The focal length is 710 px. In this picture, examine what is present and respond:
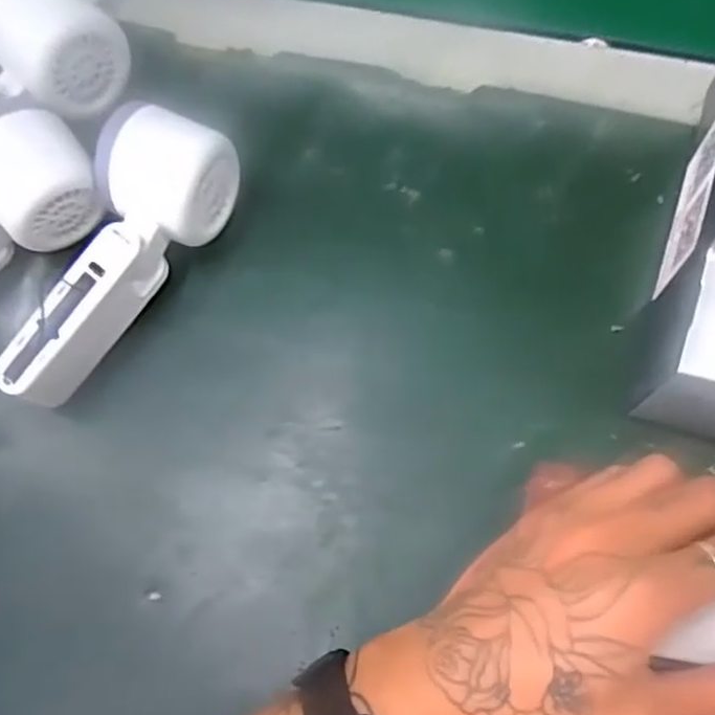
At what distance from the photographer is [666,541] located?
0.252m

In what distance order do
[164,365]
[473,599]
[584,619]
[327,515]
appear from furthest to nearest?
[164,365], [327,515], [473,599], [584,619]

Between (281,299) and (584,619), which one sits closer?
(584,619)

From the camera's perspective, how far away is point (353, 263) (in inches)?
16.18

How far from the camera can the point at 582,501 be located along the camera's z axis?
0.277 metres

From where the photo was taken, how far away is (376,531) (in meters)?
0.360

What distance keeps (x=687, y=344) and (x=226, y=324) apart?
23.6 cm

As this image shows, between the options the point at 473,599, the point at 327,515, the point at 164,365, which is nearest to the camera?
the point at 473,599

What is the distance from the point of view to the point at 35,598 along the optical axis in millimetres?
362

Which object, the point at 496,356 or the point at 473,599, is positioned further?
the point at 496,356

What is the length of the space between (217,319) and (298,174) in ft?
0.309

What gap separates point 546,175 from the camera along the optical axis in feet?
1.333

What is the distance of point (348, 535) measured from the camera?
358 millimetres

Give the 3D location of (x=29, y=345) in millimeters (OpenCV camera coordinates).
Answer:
(-162, -3, 365)

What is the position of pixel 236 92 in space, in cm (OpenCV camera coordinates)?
(-6.8, -14.4, 43.6)

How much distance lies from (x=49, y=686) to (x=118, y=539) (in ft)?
0.267

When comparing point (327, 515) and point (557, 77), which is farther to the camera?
point (557, 77)

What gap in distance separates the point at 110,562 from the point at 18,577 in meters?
0.050

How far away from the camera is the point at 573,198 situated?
1.323 ft

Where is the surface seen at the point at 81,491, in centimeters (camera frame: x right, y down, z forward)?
(-14.8, 7.3, 38.0)

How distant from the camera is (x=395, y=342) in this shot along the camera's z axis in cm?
39.3

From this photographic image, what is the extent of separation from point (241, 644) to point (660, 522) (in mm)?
211

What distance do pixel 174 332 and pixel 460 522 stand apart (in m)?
0.188
